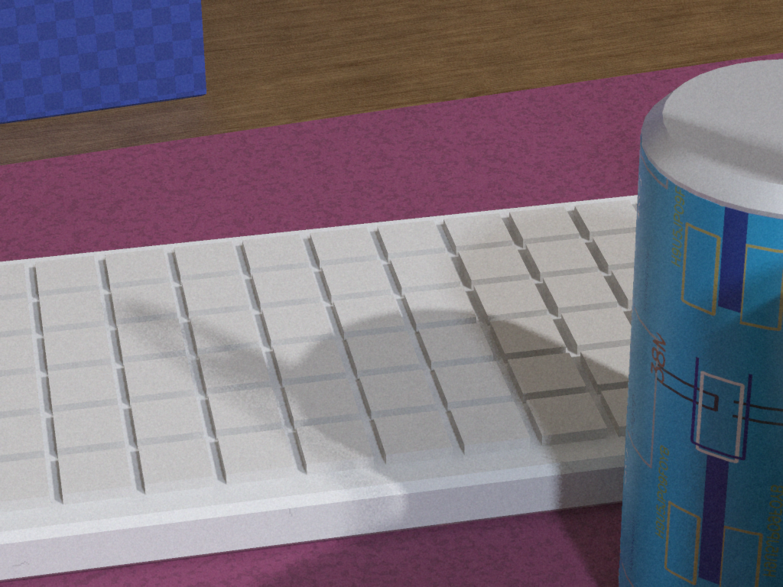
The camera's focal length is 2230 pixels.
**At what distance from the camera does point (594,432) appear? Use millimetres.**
About 534 mm.

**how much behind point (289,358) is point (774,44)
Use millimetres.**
About 2087 mm.

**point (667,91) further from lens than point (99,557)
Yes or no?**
Yes.

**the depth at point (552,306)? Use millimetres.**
About 589 mm.

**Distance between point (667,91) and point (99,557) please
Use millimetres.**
About 302 mm.

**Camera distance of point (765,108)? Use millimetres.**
About 444 mm.

